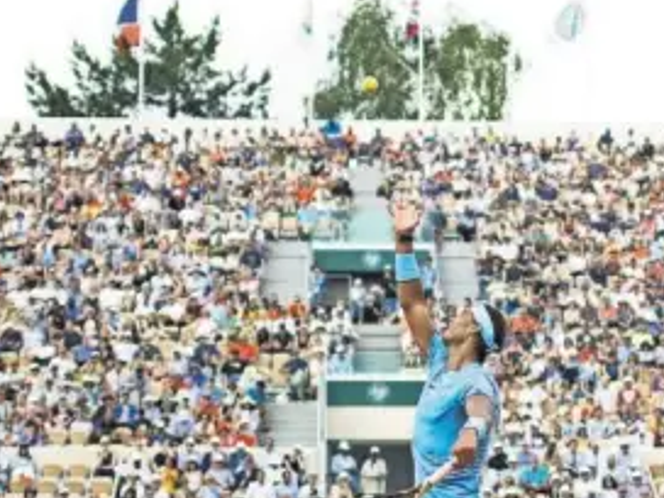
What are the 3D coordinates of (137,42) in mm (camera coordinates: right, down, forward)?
(-5312, -5643, 53307)

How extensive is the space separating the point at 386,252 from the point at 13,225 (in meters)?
8.53

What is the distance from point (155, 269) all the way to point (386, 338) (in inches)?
216

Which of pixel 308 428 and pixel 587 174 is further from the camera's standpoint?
pixel 587 174

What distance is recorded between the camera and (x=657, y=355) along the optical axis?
3865cm

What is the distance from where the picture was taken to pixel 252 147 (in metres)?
49.0

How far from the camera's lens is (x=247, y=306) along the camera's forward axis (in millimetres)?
40093

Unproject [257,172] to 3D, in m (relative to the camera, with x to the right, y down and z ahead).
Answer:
(-1.81, -1.87, 47.19)

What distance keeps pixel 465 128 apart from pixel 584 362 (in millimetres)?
13867

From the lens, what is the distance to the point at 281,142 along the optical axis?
49.5 metres

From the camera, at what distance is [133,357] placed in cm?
3793

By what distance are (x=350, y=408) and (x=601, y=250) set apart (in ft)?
29.4

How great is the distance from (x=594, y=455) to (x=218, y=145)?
1822 centimetres

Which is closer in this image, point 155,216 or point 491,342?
point 491,342

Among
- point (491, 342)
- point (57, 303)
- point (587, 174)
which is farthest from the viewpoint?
point (587, 174)

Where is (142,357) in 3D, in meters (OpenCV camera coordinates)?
(-3.70, 2.12, 37.86)

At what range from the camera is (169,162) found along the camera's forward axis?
156ft

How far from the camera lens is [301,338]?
128 feet

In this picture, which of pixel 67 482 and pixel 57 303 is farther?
pixel 57 303

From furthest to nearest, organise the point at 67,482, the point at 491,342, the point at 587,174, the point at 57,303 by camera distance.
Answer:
the point at 587,174
the point at 57,303
the point at 67,482
the point at 491,342

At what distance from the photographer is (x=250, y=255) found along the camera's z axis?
42.7 meters

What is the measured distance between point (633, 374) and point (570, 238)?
270 inches

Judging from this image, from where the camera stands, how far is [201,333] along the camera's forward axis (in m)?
38.8
